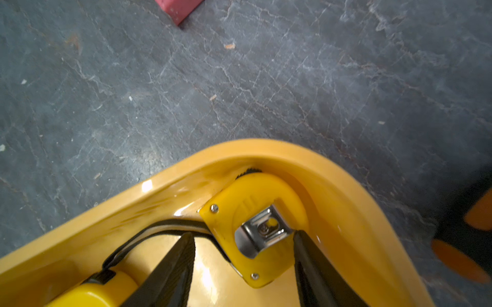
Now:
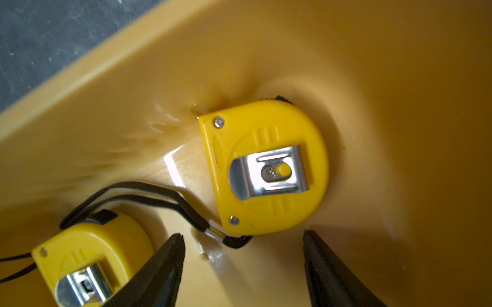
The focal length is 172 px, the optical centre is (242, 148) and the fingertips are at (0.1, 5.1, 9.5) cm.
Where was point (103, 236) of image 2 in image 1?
[103, 295]
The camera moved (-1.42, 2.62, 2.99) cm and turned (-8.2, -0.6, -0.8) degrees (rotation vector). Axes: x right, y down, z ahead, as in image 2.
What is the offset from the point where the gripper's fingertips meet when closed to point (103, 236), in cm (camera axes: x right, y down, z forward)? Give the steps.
Same point in image 1: (103, 295)
Lens distortion: small, but non-square pixels can throw off triangulation
Estimated depth: about 9.1 cm
Right of the camera: about -7.4 cm
Down from the camera: about 4.4 cm
Offset = (right, down, depth) - fingertips = (-7.4, 4.4, 9.1) - (0.1, 5.1, 9.5) = (-7.5, -0.7, -0.4) cm
Is that point where the fingertips would close? no
